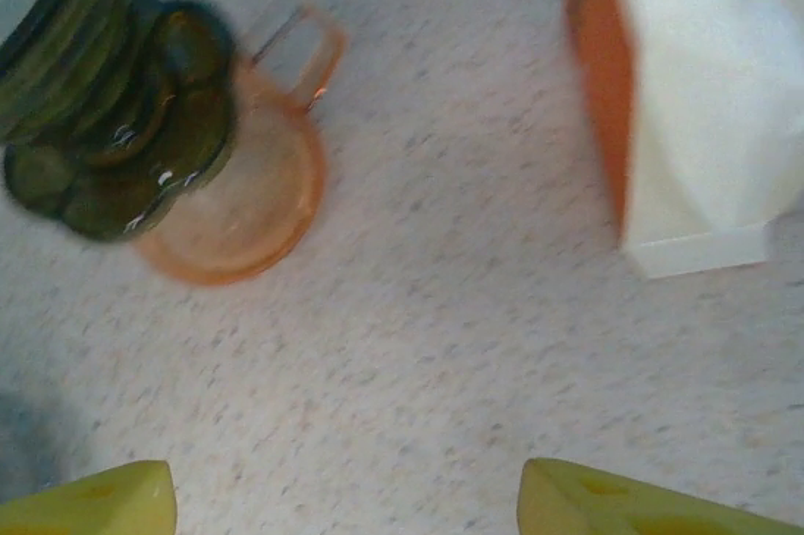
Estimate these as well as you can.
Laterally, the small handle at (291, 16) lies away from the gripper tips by 2.7 cm left.
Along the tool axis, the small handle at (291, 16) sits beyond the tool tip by 26.3 cm.
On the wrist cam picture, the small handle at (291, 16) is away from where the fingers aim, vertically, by 6.1 cm up.
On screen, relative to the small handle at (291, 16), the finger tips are lower.
